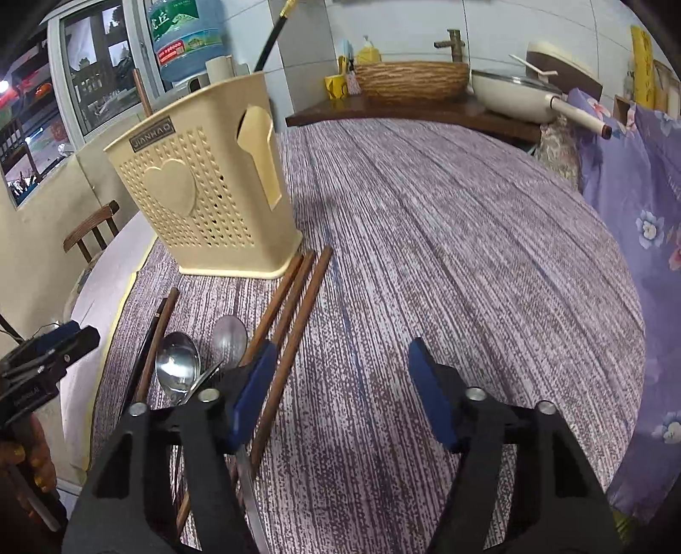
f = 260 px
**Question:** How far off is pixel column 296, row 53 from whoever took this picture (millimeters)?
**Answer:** 682 mm from the camera.

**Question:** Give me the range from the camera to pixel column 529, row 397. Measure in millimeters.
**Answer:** 111 mm from the camera.

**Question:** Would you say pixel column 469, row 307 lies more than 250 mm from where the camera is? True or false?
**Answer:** false

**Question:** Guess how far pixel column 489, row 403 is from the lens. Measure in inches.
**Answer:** About 2.6 in from the camera.

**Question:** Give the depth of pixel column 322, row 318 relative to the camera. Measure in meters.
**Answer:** 0.177 m from the camera.

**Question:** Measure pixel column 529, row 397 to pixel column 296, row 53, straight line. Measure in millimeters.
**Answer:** The distance is about 1079 mm.

